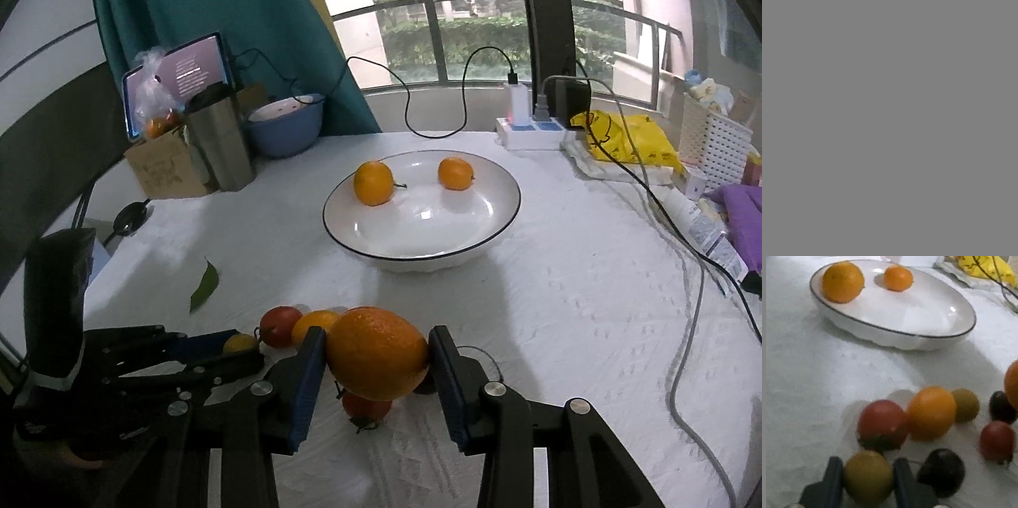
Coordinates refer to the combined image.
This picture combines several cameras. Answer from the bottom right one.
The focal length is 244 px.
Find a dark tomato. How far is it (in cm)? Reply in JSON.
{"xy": [942, 471], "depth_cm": 12.0}
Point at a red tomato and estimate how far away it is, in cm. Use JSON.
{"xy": [883, 425], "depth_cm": 13.1}
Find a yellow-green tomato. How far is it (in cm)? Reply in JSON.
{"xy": [868, 483], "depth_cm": 10.5}
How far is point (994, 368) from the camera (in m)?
0.223
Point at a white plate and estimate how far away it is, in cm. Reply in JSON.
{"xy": [932, 329], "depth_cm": 23.5}
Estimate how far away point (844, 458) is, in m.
0.137
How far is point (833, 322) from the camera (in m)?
0.199
